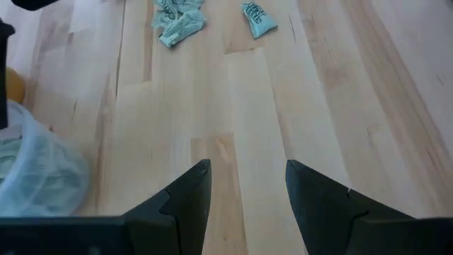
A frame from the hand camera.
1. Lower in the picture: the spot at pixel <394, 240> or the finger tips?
The spot at pixel <394, 240>.
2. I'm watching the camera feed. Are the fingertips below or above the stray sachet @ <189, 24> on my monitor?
Below.
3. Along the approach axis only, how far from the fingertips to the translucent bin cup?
Approximately 59 millimetres.
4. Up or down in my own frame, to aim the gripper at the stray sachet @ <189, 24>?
Up.
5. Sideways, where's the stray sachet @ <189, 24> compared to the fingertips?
Left by 58 millimetres.
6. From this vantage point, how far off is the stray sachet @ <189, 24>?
Approximately 273 millimetres.
